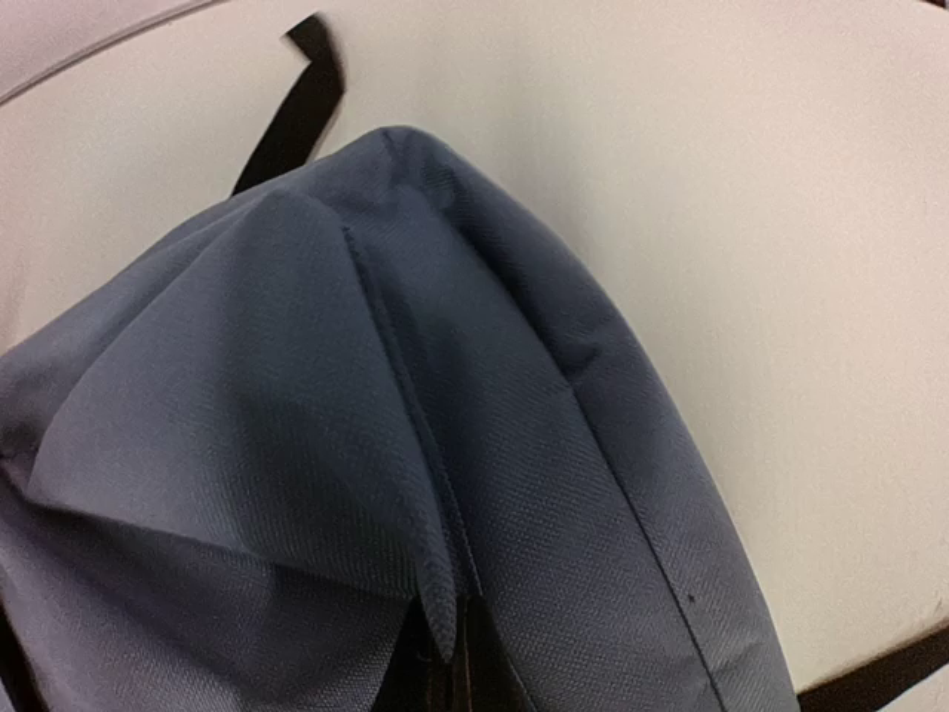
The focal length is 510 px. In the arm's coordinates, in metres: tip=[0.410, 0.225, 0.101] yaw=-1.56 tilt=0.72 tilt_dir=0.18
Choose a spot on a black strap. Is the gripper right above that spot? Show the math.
Black strap: at (301, 119)
Going straight down, the gripper lands at: (508, 548)
Error right in the image ≈ -0.105 m
Error up in the image ≈ 0.215 m
Image right, in the arm's axes = (cos(yaw), sin(yaw)) = (cos(-1.56), sin(-1.56)) = (0.011, -1.000)
Image up, in the arm's axes = (-sin(yaw), cos(yaw)) = (1.000, 0.011)
Move = error right × image right + error up × image up = -0.105 × (0.011, -1.000) + 0.215 × (1.000, 0.011) = (0.214, 0.107) m
Goal = tip + move = (0.410, 0.225) + (0.214, 0.107) = (0.624, 0.332) m
Distance to move = √(0.214² + 0.107²) = 0.239 m
Lined up (within 0.02 m)? 0.239 ≥ 0.02, so no
